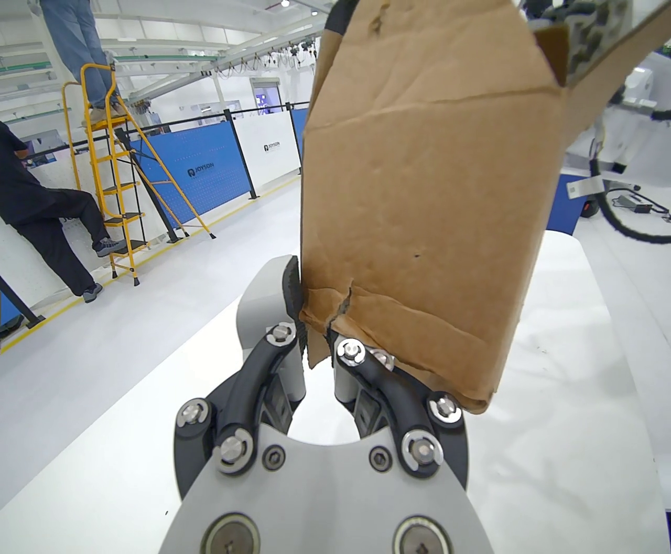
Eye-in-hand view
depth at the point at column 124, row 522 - 0.22 meters
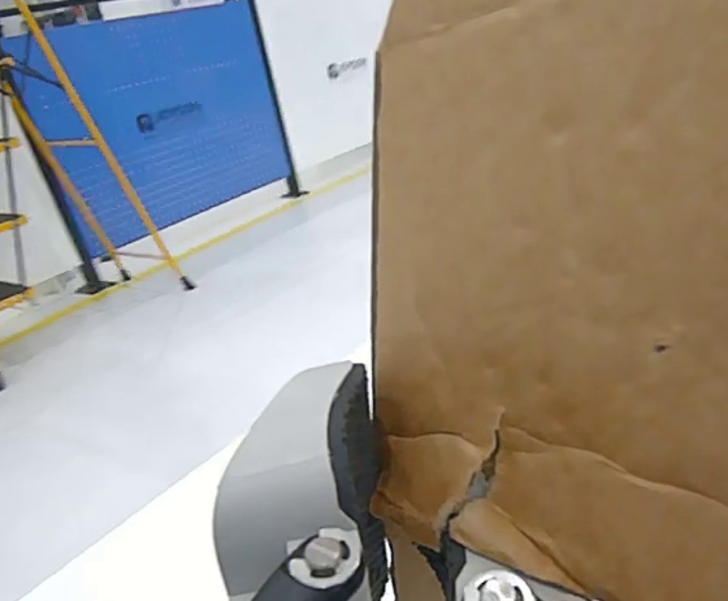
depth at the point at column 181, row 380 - 2.10 meters
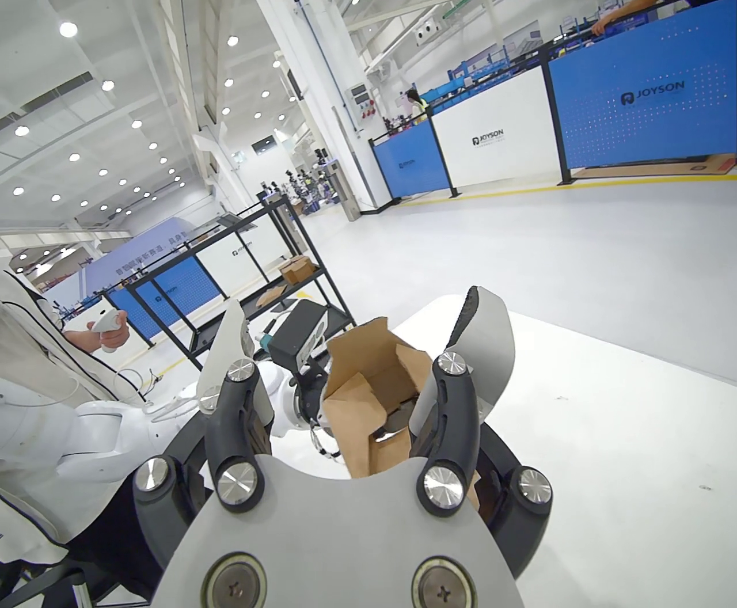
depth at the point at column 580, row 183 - 2.27 meters
